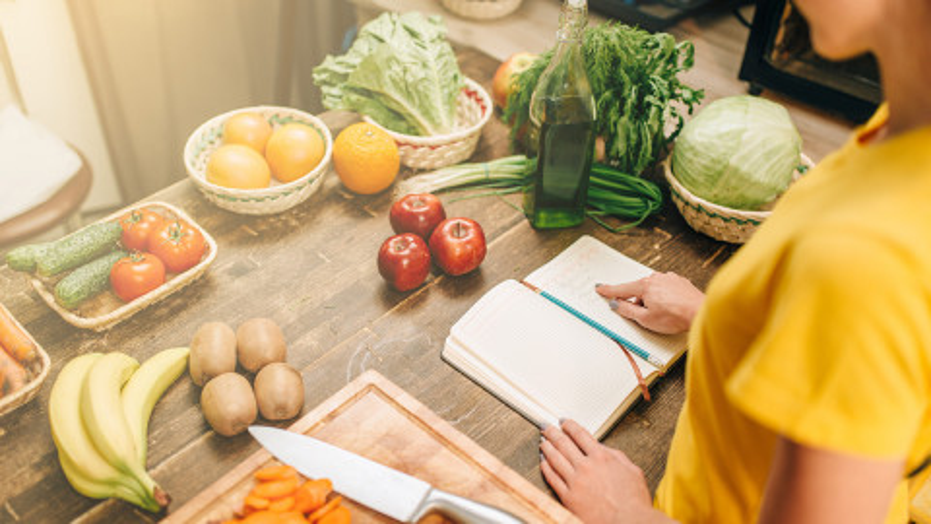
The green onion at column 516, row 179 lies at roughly 1.34 m from the camera.
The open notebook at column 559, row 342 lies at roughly 1.08 m from the camera.
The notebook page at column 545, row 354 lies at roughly 1.07 m from the camera.
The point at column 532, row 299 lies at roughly 1.12 m from the camera.
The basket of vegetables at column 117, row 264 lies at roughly 1.11 m from the camera.
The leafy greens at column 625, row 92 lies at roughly 1.24 m from the camera.
